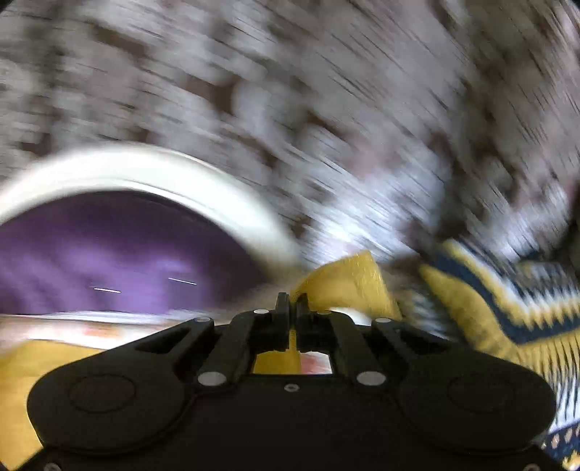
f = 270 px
Question: Depth estimate for the surface at [291, 131], please.
Answer: 10.0 inches

Question: Depth estimate for the surface at [229, 236], please.
Answer: 10.6 inches

Question: Depth estimate for the surface at [494, 127], please.
Answer: 8.5 inches

Question: Depth estimate for the surface at [239, 47], please.
Answer: 7.8 inches

Question: Depth estimate for the surface at [472, 164], please.
Answer: 9.7 inches

Question: Depth estimate for the surface at [349, 458], please.
Answer: 1.4 inches

Question: Report the depth value at the surface at [118, 163].
Answer: 8.7 inches

Question: how far away is the surface at [239, 47] from the surface at [472, 164]
Answer: 10.6 inches

